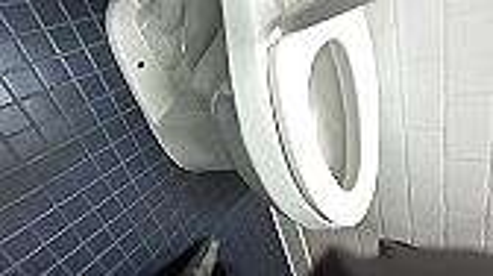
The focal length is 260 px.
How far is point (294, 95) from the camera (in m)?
0.359
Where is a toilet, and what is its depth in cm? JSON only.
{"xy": [247, 69], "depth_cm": 33.6}
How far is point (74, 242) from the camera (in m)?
0.572
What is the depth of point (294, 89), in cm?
36.0
